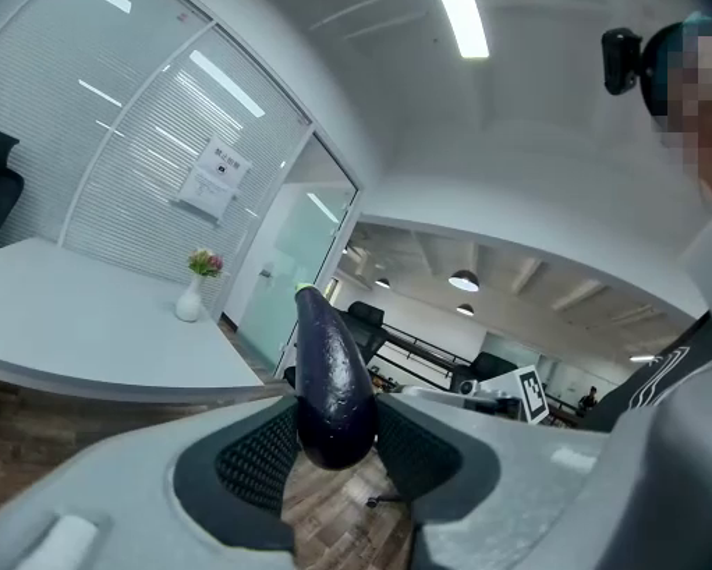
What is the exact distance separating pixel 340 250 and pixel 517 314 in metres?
6.229

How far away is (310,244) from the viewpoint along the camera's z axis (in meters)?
2.394

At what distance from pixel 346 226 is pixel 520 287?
5.667 metres

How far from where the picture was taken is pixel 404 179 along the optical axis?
237.7 cm

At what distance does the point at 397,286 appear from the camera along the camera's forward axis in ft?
22.023

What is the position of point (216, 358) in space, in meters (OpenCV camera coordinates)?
(-0.457, 0.242, 0.586)

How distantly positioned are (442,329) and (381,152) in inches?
215.98

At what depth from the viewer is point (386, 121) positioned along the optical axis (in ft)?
7.722

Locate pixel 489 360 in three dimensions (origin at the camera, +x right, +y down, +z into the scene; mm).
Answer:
(956, 525, 1318)

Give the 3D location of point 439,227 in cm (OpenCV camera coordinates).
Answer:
(83.3, -57.1, 200.7)

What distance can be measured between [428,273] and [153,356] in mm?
6782

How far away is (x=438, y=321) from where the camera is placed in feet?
20.972

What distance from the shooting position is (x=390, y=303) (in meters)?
6.845

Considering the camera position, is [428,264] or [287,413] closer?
[287,413]

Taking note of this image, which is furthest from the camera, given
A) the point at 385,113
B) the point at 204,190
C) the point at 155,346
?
the point at 385,113

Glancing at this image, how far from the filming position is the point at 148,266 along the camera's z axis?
0.943 m

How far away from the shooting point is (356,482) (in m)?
1.126

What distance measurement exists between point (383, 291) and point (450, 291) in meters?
2.158

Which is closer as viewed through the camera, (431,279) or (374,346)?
(374,346)

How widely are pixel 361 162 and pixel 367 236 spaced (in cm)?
361.7

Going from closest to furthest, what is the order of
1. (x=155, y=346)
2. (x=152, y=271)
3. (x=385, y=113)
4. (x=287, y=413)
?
(x=287, y=413), (x=155, y=346), (x=152, y=271), (x=385, y=113)

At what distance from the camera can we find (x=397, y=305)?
6745 millimetres

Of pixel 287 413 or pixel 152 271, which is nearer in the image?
pixel 287 413
